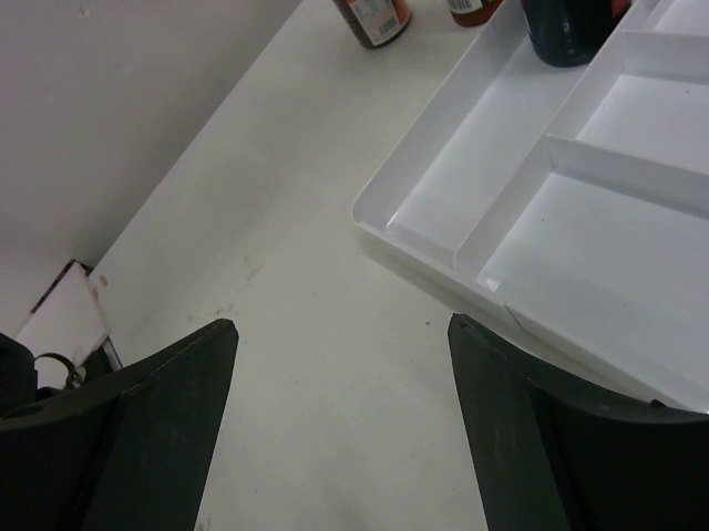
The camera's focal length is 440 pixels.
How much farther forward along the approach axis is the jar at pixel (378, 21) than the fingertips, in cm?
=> 37.5
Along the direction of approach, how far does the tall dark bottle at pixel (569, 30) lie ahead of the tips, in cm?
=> 22.2
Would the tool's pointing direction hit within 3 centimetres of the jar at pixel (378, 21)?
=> No.
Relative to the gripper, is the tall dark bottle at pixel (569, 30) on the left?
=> No.
